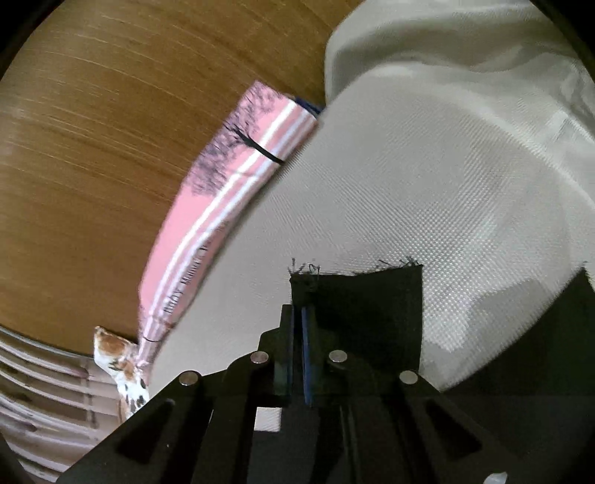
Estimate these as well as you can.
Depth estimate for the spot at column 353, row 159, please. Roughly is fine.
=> The camera's distance to the spot at column 353, row 159 comes out to 236 millimetres.
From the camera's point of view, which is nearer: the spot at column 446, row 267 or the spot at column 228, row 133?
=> Of the two, the spot at column 446, row 267 and the spot at column 228, row 133, the one nearest the camera is the spot at column 446, row 267.
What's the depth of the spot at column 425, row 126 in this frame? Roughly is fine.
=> The image puts the spot at column 425, row 126 at a depth of 179 millimetres.
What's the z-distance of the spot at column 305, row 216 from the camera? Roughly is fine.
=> The spot at column 305, row 216 sits 267 millimetres from the camera.
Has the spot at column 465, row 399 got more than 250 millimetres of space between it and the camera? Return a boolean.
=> False
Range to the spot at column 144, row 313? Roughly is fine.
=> In camera coordinates, the spot at column 144, row 313 has a depth of 477 millimetres.
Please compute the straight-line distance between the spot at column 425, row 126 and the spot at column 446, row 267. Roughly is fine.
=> From the spot at column 425, row 126 to the spot at column 446, row 267 it is 144 millimetres.
